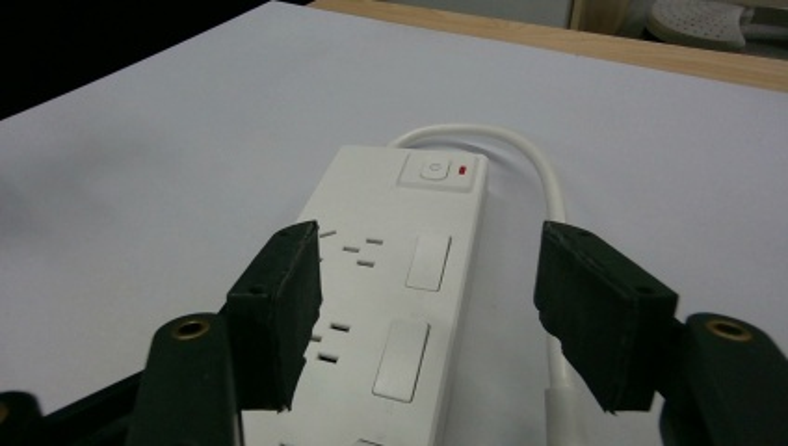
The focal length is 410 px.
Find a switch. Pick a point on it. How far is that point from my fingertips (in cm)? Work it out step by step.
Where the fingertips would meet: pixel (425, 246), depth: about 11.2 cm
Switch: pixel (404, 352), depth: about 14.2 cm
Ahead = object depth - fingertip depth = 14.2 - 11.2 = 3.0 cm
Right of the fingertips: about -0.5 cm
Down from the fingertips: about 3.9 cm
Total distance = sqrt(ahead^2 + right^2 + down^2) = sqrt(3.0^2 + (-0.5)^2 + 3.9^2) = 4.9 cm
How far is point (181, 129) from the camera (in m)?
0.326
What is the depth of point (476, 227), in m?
0.181
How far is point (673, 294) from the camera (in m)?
0.067
